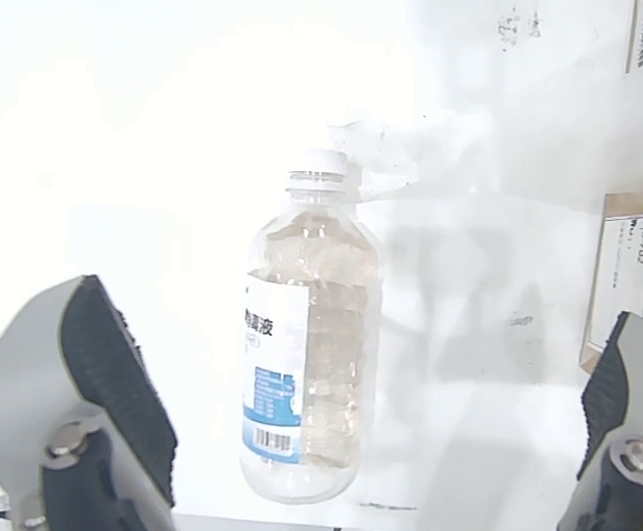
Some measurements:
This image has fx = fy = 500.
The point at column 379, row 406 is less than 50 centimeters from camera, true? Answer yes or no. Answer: Yes
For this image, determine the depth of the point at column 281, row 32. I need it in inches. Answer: 11.3 inches
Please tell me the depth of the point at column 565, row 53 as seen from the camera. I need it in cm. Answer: 27.2 centimeters
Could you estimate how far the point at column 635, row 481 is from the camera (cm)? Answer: 7.2 centimeters
